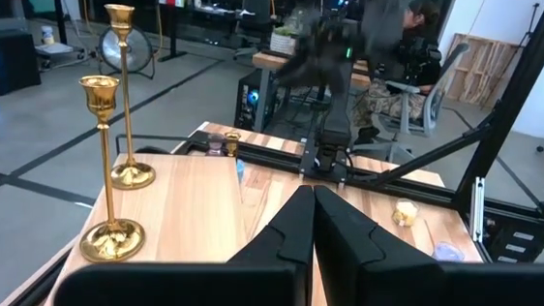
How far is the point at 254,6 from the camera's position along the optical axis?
4.109m

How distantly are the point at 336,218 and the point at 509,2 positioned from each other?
5.144 m

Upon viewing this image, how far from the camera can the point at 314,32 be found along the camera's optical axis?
524 millimetres

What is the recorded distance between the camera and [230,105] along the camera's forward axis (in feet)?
11.166

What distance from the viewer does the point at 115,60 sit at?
3471 mm

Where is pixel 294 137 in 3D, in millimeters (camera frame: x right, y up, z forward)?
(182, 128, 2483)

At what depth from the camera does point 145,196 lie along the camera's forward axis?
46.1 cm

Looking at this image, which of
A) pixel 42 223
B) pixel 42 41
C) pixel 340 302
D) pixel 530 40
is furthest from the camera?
pixel 42 41

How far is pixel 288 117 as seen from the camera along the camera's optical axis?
111.40 inches

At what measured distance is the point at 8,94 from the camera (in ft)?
9.258

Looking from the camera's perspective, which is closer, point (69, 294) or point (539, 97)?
point (69, 294)

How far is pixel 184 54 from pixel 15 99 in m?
2.622

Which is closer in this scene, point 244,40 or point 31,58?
point 31,58

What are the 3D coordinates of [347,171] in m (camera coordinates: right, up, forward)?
(0.214, -0.053, 0.874)

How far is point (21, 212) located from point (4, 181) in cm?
33.7

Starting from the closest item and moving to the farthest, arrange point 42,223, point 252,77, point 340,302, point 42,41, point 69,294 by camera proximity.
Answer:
1. point 69,294
2. point 340,302
3. point 42,223
4. point 252,77
5. point 42,41

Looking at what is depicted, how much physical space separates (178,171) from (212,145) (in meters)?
0.268

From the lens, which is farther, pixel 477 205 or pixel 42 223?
pixel 42 223

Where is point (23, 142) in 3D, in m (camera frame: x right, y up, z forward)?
(-1.685, 0.070, 2.184)

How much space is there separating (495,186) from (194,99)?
2994 millimetres

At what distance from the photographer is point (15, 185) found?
1.802 meters

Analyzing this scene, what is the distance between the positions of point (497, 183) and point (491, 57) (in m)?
2.714

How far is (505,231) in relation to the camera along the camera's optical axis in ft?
2.638
